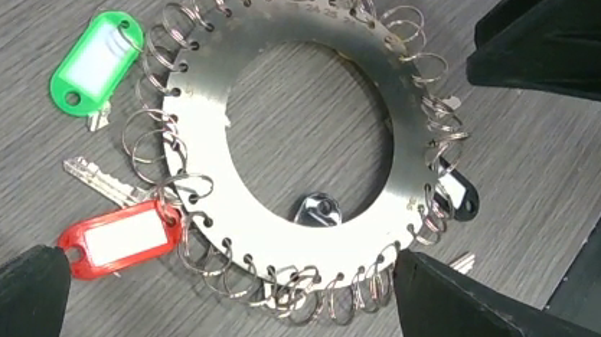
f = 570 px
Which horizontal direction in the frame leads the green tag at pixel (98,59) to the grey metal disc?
right

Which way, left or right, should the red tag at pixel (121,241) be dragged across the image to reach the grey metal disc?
right

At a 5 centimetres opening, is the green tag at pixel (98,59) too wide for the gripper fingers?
no

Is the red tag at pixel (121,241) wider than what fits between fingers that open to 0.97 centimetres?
yes

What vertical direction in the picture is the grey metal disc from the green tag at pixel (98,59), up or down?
down

